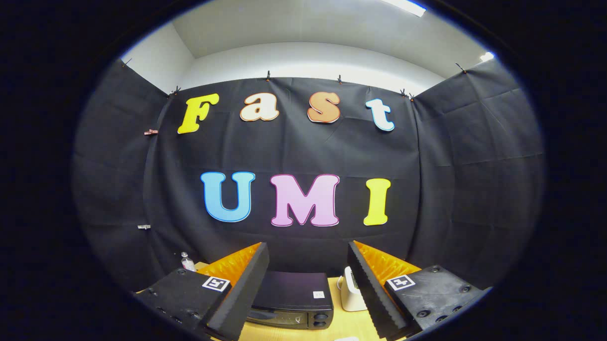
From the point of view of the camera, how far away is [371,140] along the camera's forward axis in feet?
3.052

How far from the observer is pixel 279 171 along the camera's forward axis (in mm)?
880

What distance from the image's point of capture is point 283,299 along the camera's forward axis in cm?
29.9

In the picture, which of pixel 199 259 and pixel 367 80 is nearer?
pixel 199 259

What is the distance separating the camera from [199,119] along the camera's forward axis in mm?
908

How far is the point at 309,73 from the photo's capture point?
40.13 inches

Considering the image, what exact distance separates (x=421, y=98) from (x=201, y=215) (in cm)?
177.1

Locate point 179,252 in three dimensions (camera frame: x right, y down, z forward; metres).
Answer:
(-0.842, 0.614, 0.717)

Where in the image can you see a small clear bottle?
(187,261)

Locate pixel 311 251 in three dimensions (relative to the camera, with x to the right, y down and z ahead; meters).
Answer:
(0.044, 0.508, 0.800)

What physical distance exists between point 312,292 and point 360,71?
1572 mm

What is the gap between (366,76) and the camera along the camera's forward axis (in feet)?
3.406

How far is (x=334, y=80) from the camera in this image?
1010 millimetres

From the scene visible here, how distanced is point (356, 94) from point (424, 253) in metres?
1.331

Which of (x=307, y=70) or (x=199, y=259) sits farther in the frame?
(x=307, y=70)

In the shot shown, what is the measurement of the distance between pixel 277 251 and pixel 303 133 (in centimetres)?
77.5

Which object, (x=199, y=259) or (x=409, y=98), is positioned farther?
(x=409, y=98)

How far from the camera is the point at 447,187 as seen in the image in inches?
27.46
